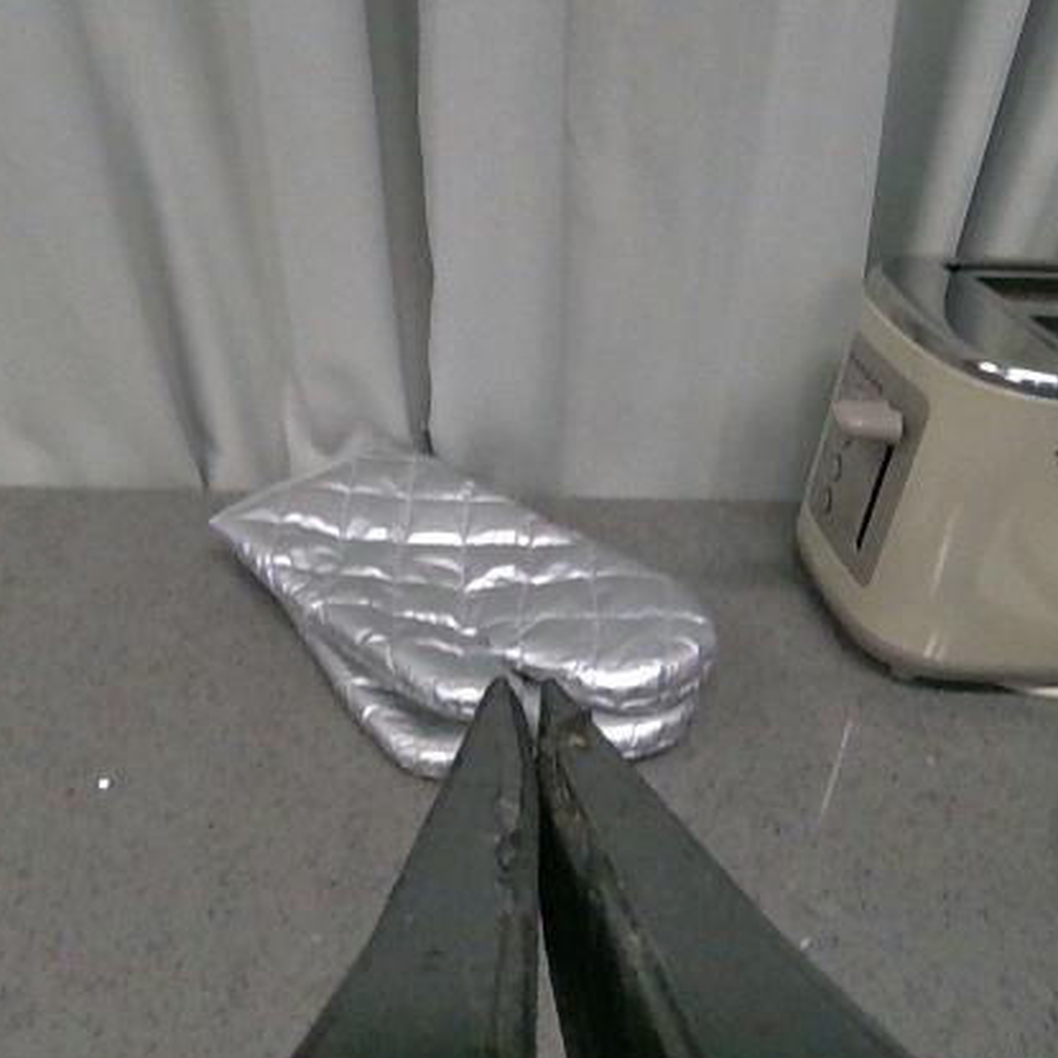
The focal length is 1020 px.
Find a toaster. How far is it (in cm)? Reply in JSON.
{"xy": [1015, 506], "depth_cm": 46.6}
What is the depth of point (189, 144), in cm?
58.7
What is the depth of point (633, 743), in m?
0.481
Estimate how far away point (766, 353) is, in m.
0.638
